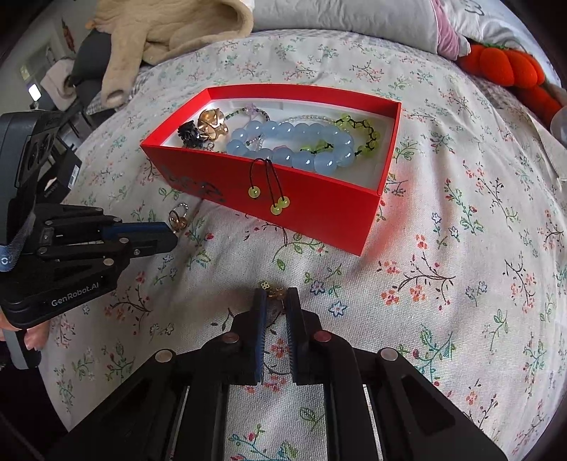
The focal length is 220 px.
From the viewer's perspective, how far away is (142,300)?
5.37 inches

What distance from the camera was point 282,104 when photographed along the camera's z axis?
0.487 feet

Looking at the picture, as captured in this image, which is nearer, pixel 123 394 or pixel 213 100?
pixel 123 394

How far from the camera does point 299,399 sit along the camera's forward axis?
88mm

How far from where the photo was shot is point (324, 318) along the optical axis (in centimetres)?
11.1

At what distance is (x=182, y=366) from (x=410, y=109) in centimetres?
30.6

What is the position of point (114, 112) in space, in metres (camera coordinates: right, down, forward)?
(-0.647, -0.504, 0.571)

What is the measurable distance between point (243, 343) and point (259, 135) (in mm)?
126

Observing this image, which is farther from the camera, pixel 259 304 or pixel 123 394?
pixel 259 304

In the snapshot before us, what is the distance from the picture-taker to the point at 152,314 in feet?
0.414

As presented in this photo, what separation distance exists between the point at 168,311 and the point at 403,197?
7.11 inches

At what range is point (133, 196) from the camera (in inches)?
7.54

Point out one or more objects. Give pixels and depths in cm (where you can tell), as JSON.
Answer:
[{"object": "blue bead bracelet", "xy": [291, 145]}, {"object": "small gold charm", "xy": [270, 289], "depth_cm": 12.3}, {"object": "beige plush", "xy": [166, 32]}, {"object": "orange pumpkin plush", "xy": [506, 67]}]

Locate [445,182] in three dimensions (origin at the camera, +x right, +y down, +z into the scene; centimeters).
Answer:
(14.2, -4.8, 13.8)

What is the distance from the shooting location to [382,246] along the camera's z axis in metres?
0.124

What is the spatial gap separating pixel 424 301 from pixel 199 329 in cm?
13.3

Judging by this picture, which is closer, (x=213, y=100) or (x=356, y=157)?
(x=356, y=157)

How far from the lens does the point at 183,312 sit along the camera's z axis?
0.120 metres
